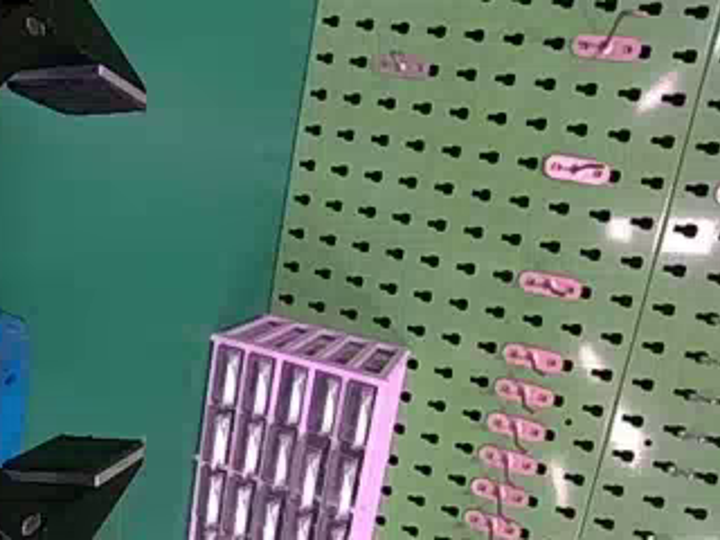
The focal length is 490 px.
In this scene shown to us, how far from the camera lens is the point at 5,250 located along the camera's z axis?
0.32 meters

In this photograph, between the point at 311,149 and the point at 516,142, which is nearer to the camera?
the point at 516,142

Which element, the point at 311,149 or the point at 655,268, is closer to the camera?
the point at 655,268

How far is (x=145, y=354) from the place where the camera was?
47.8cm

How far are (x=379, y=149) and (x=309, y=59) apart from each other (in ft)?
0.54

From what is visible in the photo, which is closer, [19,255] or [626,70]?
[19,255]

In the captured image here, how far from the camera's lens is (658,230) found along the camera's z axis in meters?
0.59

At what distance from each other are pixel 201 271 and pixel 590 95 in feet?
1.71

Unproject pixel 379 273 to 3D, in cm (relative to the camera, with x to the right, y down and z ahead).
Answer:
(2.7, 0.5, 68.6)

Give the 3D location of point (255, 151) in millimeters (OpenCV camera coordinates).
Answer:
(-129, -146, 602)

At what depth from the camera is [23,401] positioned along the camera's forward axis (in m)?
0.23

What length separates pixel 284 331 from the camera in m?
0.66

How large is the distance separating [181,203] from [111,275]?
0.344ft

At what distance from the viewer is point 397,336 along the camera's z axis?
0.69m

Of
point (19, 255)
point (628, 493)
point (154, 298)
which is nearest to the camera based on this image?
point (19, 255)

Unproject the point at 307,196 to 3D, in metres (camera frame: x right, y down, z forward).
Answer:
(-0.079, -0.109, 0.727)

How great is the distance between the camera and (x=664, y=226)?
0.59m

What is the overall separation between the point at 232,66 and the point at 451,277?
1.221 feet

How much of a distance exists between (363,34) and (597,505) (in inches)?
27.85

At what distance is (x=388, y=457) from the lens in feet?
2.31

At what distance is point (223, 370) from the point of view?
0.59 m

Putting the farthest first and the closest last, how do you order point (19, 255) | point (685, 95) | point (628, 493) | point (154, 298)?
1. point (628, 493)
2. point (685, 95)
3. point (154, 298)
4. point (19, 255)

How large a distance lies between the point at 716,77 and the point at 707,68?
0.048 feet
